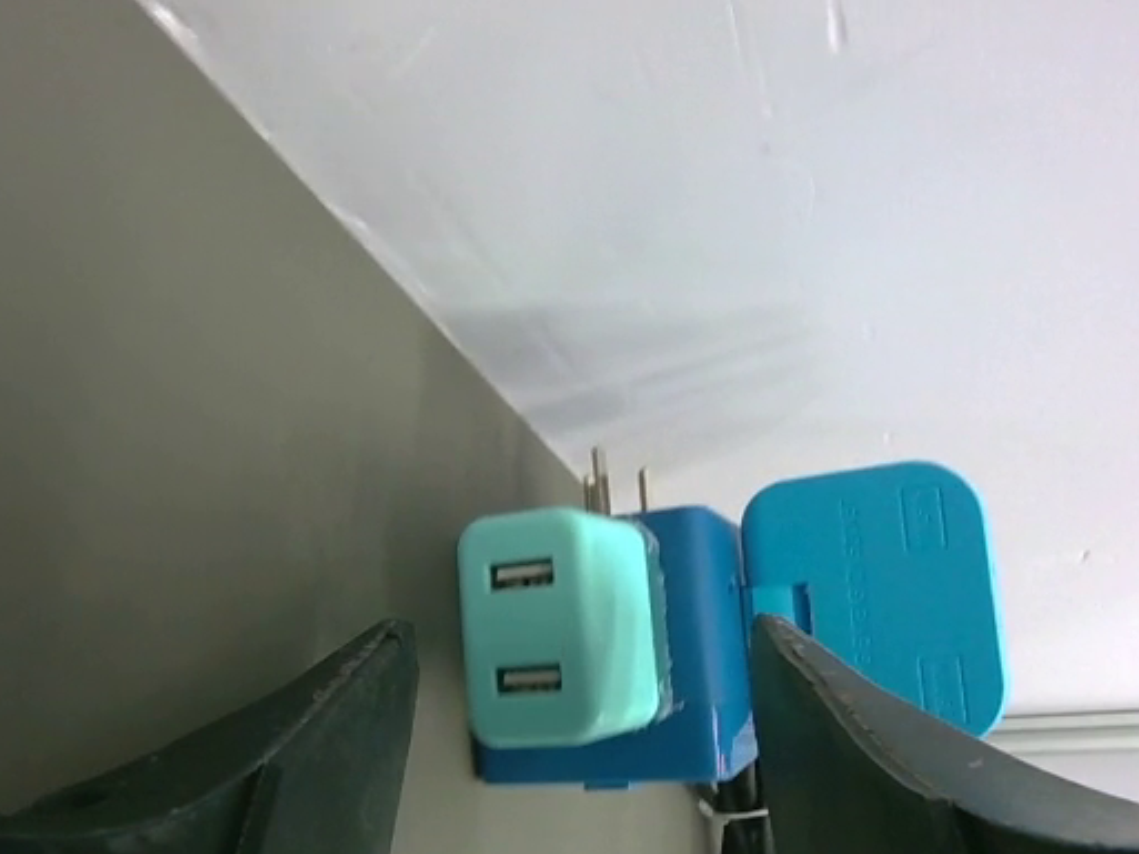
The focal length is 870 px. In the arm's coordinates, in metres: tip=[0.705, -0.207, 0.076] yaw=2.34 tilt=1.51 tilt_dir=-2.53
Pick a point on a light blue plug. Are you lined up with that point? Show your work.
Light blue plug: at (553, 580)
Spot straight below the gripper: (577, 636)
Error right in the image: about -0.007 m
Error up in the image: about 0.008 m
Image right, in the arm's axes = (cos(yaw), sin(yaw)) = (cos(2.34), sin(2.34)) = (-0.696, 0.718)
Image up, in the arm's axes = (-sin(yaw), cos(yaw)) = (-0.718, -0.696)
Move = error right * image right + error up * image up = -0.007 * (-0.696, 0.718) + 0.008 * (-0.718, -0.696) = (-0.001, -0.011) m
Target = tip + move = (0.705, -0.207) + (-0.001, -0.011) = (0.704, -0.218) m
Length of the move = sqrt((-0.001)^2 + (-0.011)^2) = 0.011 m
Lined up (within 0.02 m)? 0.011 < 0.02, so yes
